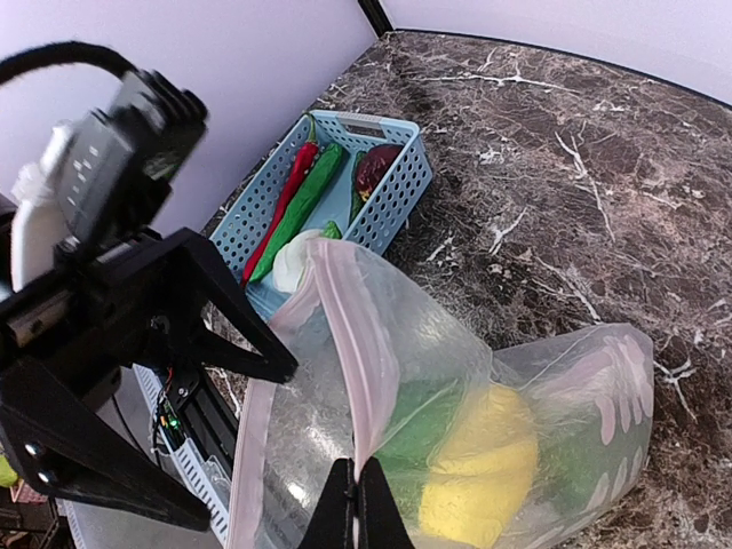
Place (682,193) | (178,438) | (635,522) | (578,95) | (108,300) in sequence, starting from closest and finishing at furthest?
(108,300)
(635,522)
(682,193)
(578,95)
(178,438)

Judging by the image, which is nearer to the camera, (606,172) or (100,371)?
(100,371)

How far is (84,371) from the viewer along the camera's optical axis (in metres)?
0.138

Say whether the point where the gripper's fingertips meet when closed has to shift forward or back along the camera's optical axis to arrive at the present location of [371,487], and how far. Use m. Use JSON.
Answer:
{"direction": "back", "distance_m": 0.018}

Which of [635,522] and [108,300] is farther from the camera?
[635,522]

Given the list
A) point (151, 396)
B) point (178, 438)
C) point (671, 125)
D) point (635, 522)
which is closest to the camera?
point (635, 522)

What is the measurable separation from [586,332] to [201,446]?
47.4cm

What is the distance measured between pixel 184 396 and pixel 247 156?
463 millimetres

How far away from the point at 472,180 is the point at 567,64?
0.860 ft

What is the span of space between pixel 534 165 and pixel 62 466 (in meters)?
0.499

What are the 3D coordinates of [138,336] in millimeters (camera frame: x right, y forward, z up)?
(-108, 173, -31)

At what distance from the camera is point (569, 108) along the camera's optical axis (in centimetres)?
43.5

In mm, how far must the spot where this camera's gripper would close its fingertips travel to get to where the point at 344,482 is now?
16

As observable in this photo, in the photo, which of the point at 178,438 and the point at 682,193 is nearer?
the point at 682,193

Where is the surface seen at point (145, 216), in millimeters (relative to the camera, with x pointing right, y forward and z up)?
(-82, 137, 23)

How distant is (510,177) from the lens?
1.423ft

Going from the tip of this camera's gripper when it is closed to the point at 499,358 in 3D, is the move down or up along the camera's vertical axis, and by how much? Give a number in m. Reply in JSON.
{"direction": "down", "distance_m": 0.024}

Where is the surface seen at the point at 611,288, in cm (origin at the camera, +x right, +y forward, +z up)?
(24.8, 32.5, -1.3)

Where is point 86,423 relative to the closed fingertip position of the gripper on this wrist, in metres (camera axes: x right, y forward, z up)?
(-0.080, -0.002, 0.008)

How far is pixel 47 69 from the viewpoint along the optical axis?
0.414 metres

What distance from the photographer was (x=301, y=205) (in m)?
0.542

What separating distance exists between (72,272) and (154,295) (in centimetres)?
4.9

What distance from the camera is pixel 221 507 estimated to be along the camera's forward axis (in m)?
0.406

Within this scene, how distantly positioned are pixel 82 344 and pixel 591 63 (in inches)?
25.81

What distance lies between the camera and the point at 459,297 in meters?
0.401

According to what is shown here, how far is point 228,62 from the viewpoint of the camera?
0.609m

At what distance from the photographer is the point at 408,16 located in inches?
26.65
